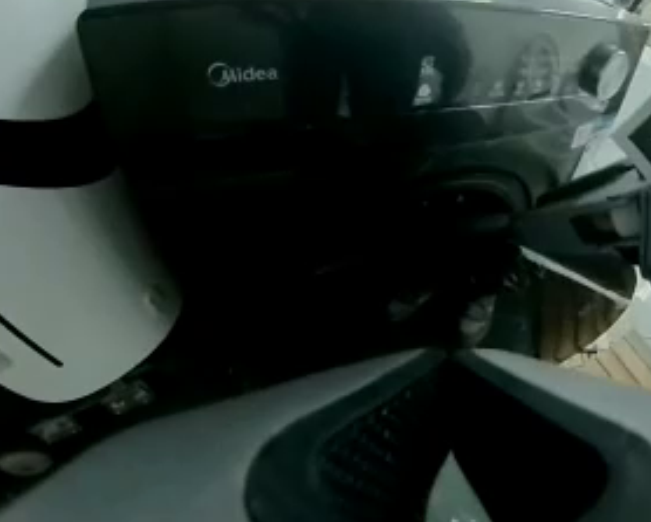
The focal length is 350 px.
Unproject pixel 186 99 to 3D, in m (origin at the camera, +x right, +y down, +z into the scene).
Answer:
(-0.099, -0.102, 0.226)

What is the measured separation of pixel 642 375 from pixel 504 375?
1.349m

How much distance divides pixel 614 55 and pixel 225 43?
0.382 meters

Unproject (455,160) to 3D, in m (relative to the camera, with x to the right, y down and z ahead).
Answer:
(0.124, -0.096, 0.317)

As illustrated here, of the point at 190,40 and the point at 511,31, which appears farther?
the point at 511,31

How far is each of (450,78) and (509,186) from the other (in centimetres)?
19.1

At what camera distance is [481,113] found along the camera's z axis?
0.278m

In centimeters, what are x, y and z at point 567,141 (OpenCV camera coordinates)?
(29.5, -14.0, 34.7)

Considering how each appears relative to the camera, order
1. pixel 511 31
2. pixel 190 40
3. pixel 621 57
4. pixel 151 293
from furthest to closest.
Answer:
1. pixel 151 293
2. pixel 621 57
3. pixel 511 31
4. pixel 190 40

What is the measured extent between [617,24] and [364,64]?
297 mm

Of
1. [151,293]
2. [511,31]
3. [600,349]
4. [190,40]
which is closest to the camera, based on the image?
[190,40]

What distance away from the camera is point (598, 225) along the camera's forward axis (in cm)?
16.2

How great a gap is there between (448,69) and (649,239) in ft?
0.640

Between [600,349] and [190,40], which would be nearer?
[190,40]

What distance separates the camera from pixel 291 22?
196 millimetres

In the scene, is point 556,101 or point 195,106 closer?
point 195,106

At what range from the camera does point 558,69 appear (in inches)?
10.15

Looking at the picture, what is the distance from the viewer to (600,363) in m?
0.975

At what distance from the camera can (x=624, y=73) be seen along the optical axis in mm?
271

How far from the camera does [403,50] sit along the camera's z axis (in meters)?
0.220

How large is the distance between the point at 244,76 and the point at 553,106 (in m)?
0.309

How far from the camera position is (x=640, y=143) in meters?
0.107

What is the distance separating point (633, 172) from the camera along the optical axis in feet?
0.490
